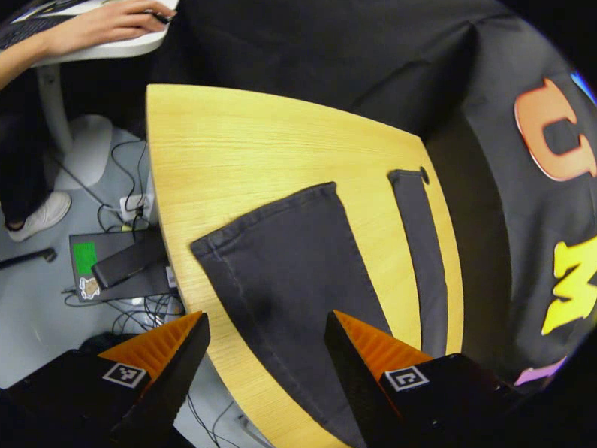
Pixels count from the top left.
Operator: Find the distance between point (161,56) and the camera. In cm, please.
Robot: About 46.5 centimeters.
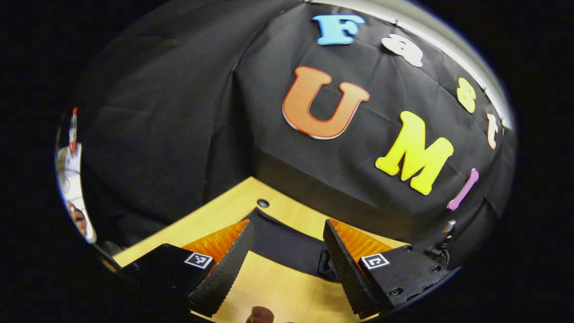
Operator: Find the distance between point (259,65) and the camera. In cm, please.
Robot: About 55.5 centimeters.
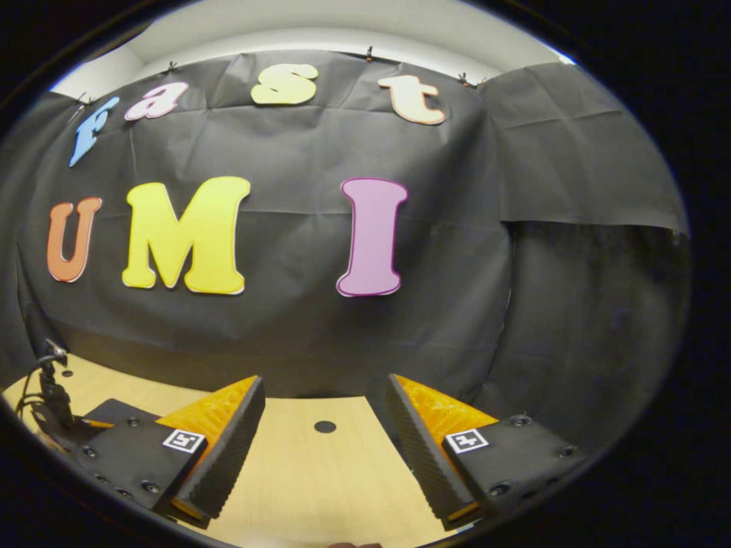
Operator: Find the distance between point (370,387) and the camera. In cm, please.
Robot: About 68.3 centimeters.
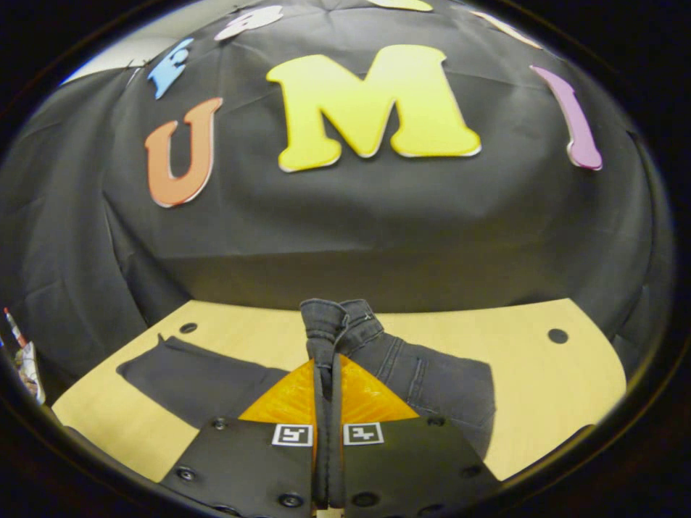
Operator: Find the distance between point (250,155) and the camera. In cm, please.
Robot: About 43.9 centimeters.
